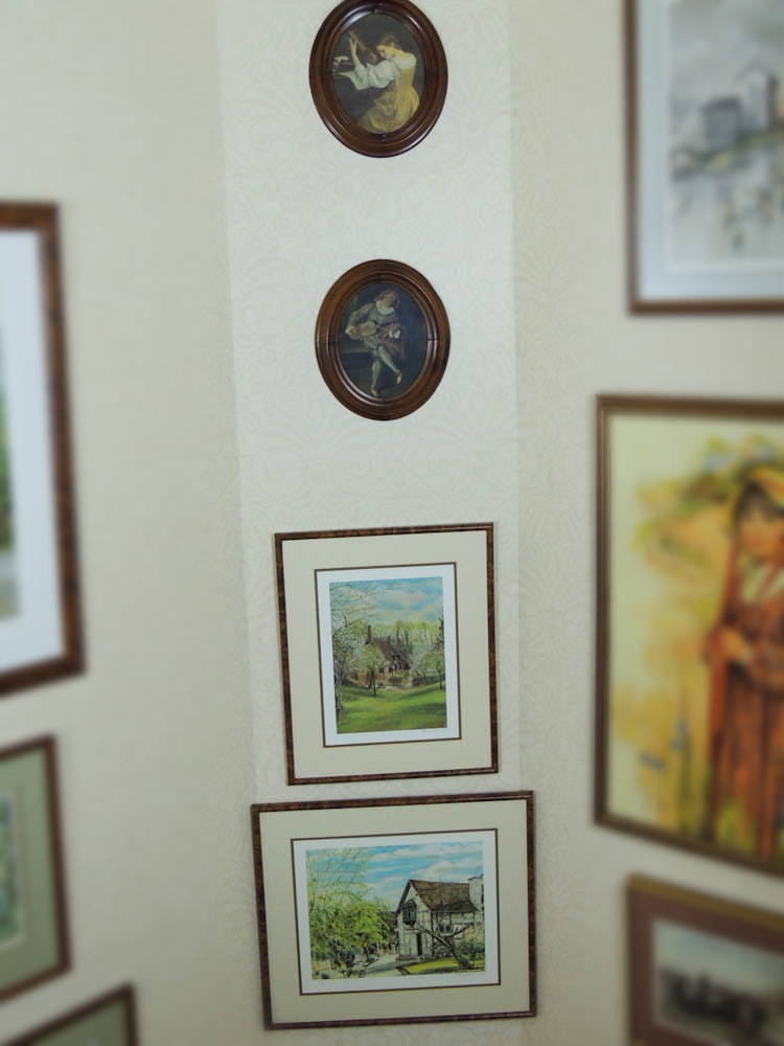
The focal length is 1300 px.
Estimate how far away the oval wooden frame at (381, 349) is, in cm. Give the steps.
Edge pixels: (381, 259), (381, 421)
Physical size ≈ 25.6 cm
Size in pixels = 421 − 259 = 162 px
Distance = focal length × physical size / size in pixels = 1300 × 25.6 / 162 = 205.4 cm
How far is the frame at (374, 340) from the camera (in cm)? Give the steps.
Edge pixels: (382, 259), (382, 421)
Physical size ≈ 25.5 cm
Size in pixels = 421 − 259 = 162 px
Distance = focal length × physical size / size in pixels = 1300 × 25.5 / 162 = 204.6 cm
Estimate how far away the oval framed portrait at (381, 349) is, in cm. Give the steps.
Edge pixels: (381, 259), (381, 421)
Physical size ≈ 25.6 cm
Size in pixels = 421 − 259 = 162 px
Distance = focal length × physical size / size in pixels = 1300 × 25.6 / 162 = 205.4 cm
